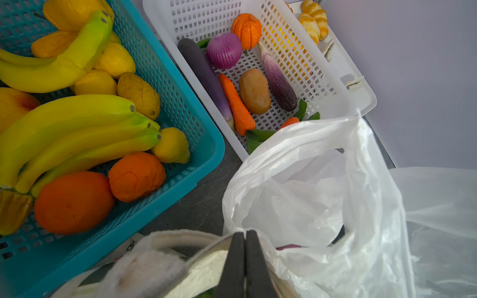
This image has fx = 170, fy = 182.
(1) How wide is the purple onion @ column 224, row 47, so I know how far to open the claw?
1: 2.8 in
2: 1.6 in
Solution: 1
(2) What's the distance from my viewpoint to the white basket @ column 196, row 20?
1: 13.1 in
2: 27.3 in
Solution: 1
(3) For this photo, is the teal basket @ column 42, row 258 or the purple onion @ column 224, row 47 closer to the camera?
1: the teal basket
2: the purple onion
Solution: 1
